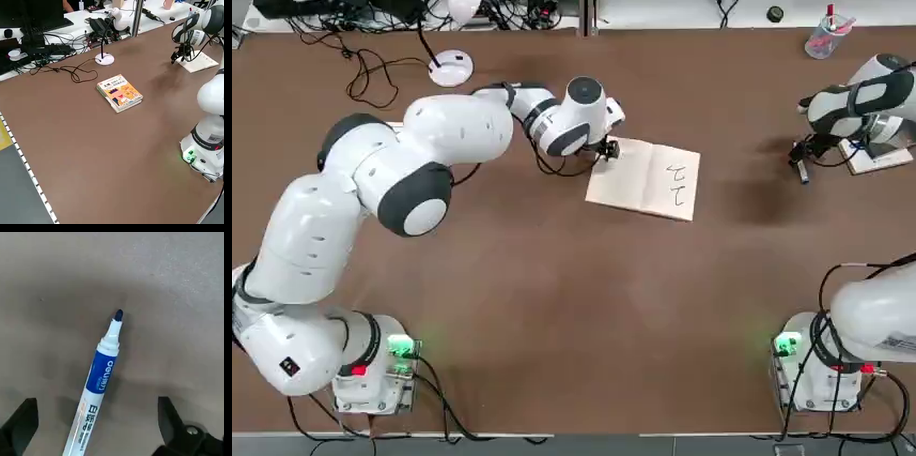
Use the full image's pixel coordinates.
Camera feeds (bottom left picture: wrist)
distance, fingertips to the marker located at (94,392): 0.014 metres
